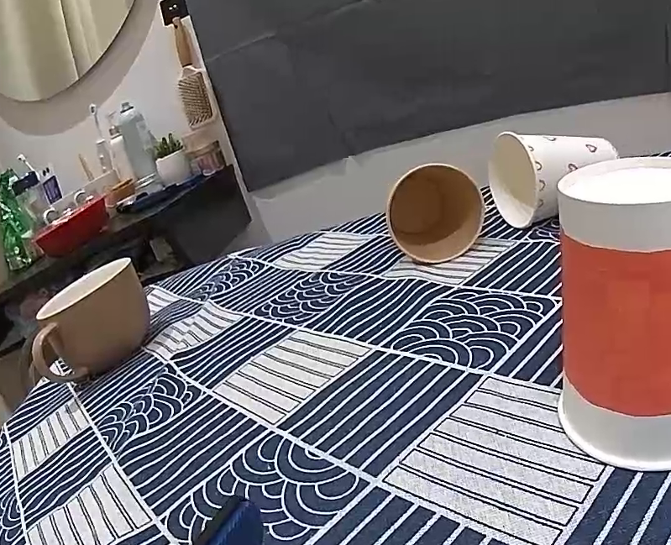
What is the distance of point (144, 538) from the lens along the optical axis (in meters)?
0.198

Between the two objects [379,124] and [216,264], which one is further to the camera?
[379,124]

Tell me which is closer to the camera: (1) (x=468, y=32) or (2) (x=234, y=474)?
(2) (x=234, y=474)

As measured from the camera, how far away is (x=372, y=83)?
0.991 meters

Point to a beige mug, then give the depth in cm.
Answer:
(92,317), 38.3 cm

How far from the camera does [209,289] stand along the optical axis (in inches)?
20.14

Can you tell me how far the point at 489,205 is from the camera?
455 mm

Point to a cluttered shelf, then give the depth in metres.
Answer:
(117, 221), 0.965 metres

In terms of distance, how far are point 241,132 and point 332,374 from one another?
901mm

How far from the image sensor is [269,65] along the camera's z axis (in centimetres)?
101.2

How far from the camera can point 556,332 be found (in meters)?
0.234

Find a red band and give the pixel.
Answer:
[648, 313]

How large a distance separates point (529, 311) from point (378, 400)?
9.6 cm

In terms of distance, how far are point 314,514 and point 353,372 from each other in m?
0.096

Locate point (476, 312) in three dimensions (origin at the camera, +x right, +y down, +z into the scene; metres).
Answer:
(0.078, 0.022, 0.280)

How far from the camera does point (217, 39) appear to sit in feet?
3.305

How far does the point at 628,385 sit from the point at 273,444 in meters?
0.160

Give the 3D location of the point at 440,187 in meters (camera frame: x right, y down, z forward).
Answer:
(0.075, -0.063, 0.372)

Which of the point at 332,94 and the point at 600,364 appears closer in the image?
the point at 600,364

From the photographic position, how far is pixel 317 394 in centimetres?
25.8
